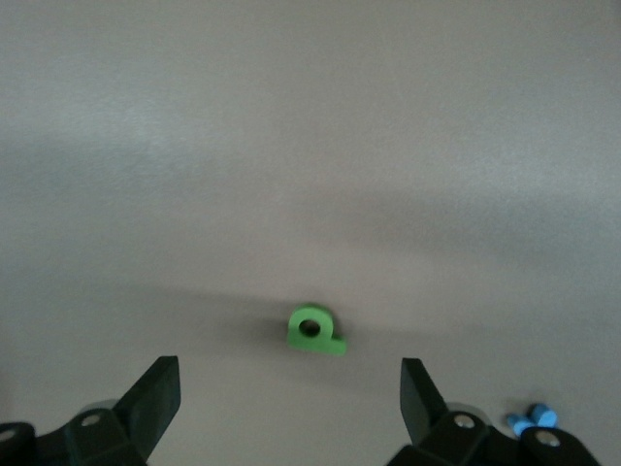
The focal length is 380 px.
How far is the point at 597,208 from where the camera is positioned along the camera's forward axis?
193 millimetres

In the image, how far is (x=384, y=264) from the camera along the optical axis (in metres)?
0.201

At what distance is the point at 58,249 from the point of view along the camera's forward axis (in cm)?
20.6

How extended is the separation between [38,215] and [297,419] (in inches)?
7.25

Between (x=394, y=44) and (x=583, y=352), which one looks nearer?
(x=394, y=44)

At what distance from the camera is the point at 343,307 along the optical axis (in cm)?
20.6

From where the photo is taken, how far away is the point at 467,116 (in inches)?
7.40

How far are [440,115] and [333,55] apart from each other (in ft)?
0.200

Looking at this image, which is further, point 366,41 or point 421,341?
point 421,341

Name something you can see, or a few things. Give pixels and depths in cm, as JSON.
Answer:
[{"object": "blue letter", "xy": [533, 418], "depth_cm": 20.8}]

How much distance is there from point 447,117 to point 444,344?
12.1 centimetres

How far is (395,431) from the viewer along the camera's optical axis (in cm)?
21.6

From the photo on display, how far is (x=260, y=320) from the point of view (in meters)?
0.208

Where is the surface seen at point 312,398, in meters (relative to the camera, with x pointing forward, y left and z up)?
(0.214, 0.000, -0.092)

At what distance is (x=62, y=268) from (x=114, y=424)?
13.9 cm

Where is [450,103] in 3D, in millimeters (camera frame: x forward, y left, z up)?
(187, -69, 67)

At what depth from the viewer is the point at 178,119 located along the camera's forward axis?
193 millimetres
